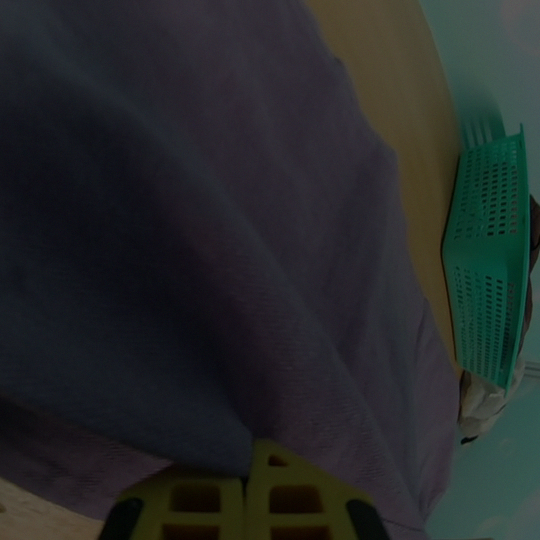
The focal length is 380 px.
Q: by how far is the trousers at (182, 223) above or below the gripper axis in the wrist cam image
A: 48 mm up.
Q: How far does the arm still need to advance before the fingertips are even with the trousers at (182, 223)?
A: It's 43 mm.
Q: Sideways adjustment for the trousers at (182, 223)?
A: Maybe 22 mm to the left.
